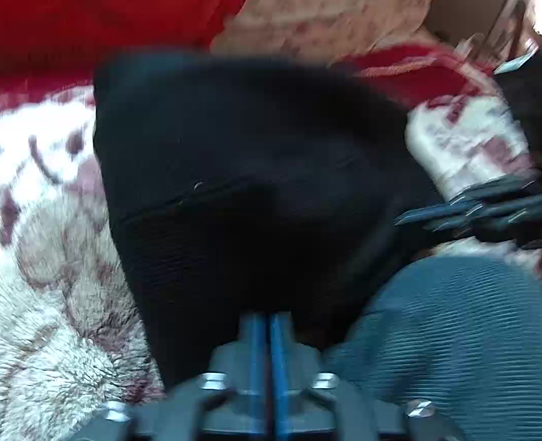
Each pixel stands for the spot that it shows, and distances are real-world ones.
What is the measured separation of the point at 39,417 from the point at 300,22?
2.214ft

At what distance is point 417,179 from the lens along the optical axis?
190mm

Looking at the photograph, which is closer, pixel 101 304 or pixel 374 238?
pixel 101 304

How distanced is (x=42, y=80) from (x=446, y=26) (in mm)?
1143

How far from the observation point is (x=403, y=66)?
549 mm

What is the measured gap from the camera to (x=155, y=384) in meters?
0.108

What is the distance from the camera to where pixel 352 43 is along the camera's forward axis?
623 mm

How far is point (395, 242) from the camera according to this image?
16.0 cm

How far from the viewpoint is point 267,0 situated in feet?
1.596

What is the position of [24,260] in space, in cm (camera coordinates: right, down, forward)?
(-11.7, 1.6, 11.4)

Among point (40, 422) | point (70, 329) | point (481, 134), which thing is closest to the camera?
point (40, 422)

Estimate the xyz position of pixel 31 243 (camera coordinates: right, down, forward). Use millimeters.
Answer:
(-118, 8, 120)

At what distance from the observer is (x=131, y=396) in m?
0.100

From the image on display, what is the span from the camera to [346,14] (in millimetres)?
587

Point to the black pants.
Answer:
(244, 180)

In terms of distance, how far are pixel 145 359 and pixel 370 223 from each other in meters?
0.120

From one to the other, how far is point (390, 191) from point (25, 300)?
19.3 centimetres

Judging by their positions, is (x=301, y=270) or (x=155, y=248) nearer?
(x=155, y=248)
